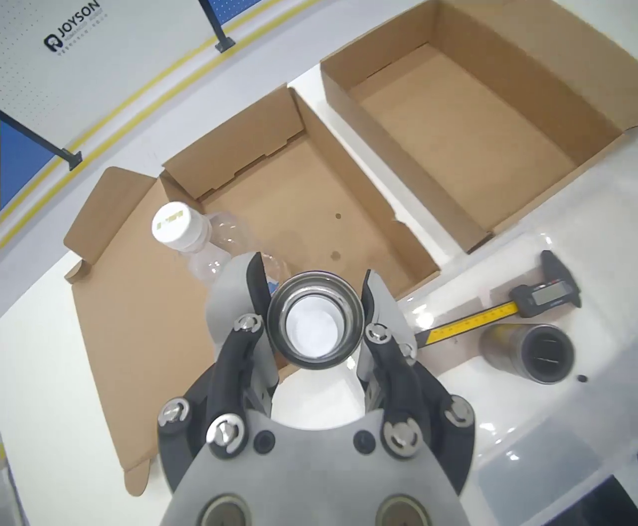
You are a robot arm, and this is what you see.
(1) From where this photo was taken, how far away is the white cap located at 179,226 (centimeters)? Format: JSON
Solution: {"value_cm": 14.9}
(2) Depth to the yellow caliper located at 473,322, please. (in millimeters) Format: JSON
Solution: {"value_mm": 261}
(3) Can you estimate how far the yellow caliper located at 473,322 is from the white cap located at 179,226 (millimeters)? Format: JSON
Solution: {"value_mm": 299}
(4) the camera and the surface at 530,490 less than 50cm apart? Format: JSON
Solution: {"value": true}
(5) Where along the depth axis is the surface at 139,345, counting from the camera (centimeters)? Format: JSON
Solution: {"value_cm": 31.1}
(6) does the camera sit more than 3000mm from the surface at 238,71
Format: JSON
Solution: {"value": false}
